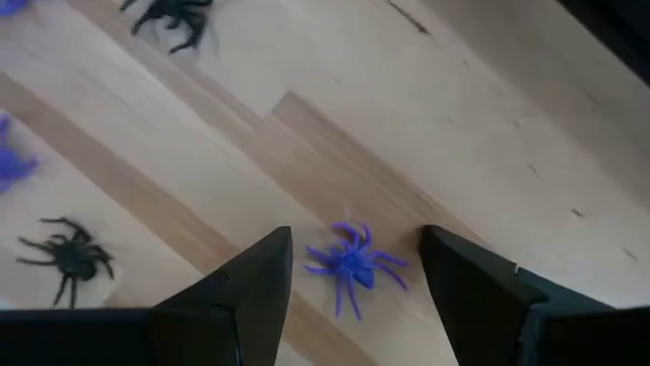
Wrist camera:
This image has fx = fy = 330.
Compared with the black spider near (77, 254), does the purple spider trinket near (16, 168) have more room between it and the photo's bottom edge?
yes
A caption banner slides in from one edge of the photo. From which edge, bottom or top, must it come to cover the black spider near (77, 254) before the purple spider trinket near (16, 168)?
bottom
